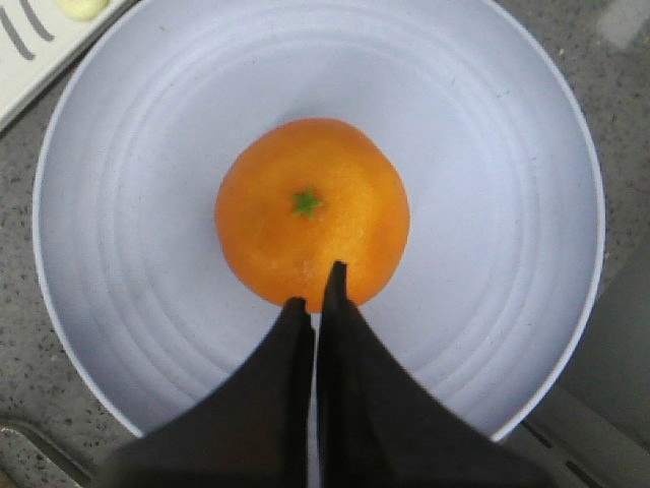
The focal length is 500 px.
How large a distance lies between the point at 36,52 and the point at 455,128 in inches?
7.66

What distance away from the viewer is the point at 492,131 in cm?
23.2

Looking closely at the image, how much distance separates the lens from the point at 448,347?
0.224 meters

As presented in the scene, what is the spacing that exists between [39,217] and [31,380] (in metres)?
0.073

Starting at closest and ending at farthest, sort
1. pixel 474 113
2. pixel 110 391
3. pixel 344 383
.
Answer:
pixel 344 383, pixel 110 391, pixel 474 113

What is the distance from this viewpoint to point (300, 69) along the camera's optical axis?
0.234 meters

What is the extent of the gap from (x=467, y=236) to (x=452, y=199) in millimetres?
18

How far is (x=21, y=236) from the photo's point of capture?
21.8cm

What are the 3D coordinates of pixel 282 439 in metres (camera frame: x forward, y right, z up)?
(0.063, -0.005, -0.027)

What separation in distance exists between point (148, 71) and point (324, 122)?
0.087 metres

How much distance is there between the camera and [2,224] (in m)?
0.218

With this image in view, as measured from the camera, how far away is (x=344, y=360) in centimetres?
9.1

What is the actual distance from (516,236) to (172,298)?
0.515 feet

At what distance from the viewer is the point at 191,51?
0.726ft

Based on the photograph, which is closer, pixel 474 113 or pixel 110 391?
pixel 110 391

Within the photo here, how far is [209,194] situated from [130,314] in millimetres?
60

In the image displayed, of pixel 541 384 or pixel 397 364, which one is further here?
pixel 541 384

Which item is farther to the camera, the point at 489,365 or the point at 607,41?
the point at 607,41

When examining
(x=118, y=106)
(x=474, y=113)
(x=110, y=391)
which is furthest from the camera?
(x=474, y=113)

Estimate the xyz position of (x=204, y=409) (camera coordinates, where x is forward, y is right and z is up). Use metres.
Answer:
(0.072, -0.017, -0.027)

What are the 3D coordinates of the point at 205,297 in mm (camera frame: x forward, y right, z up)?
(218, -53, -33)

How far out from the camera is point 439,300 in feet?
0.741

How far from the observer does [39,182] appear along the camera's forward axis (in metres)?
0.190
